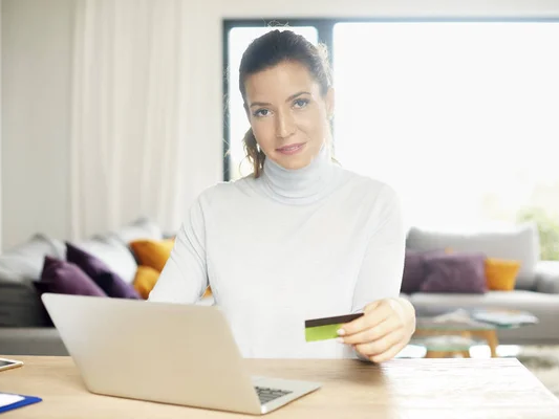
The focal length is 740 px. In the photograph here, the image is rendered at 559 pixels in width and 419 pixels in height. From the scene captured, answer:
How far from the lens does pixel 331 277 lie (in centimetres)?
156

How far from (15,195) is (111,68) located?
1307 millimetres

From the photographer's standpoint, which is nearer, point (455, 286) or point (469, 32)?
point (455, 286)

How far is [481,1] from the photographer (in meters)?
5.90

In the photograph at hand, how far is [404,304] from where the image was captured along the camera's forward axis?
128cm

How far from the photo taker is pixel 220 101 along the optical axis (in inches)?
235

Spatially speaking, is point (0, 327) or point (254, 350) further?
point (0, 327)

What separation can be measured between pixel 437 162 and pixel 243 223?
524 centimetres

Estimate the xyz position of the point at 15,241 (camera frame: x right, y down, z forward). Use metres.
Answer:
(-2.15, 0.26, 6.04)

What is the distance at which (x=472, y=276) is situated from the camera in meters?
4.98

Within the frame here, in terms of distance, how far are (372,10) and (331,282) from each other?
4712mm

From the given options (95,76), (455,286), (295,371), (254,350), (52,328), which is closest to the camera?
(295,371)

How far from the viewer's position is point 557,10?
5.91 metres

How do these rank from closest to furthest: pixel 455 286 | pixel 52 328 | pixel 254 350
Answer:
pixel 254 350, pixel 52 328, pixel 455 286

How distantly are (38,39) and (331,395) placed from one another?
5565 millimetres

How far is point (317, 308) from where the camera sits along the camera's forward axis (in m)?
1.55

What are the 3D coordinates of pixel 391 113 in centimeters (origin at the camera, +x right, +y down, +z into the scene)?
(98, -83, 641)

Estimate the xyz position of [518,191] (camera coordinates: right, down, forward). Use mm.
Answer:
(2344, -180, 7219)

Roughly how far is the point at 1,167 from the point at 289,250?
16.5 feet

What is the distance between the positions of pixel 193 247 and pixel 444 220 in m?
5.62

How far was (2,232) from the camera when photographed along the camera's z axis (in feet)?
19.9

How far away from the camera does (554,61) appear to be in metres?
6.55

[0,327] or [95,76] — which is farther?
[95,76]
